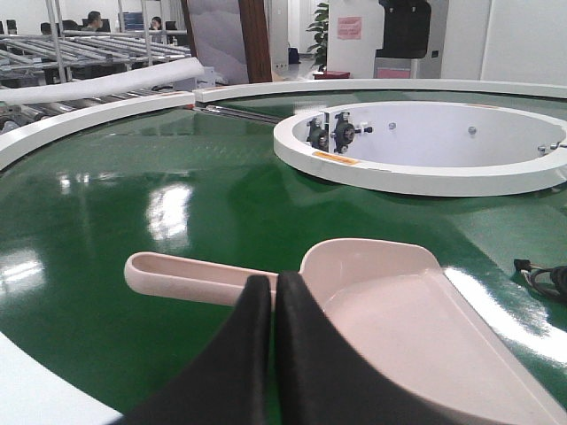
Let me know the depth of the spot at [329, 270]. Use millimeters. 401 mm
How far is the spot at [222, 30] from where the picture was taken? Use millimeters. 2073 mm
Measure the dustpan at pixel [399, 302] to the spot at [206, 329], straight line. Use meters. 0.17 m
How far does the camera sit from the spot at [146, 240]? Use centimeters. 53 cm
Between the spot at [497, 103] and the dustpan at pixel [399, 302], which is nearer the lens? the dustpan at pixel [399, 302]
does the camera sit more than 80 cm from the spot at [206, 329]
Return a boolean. false
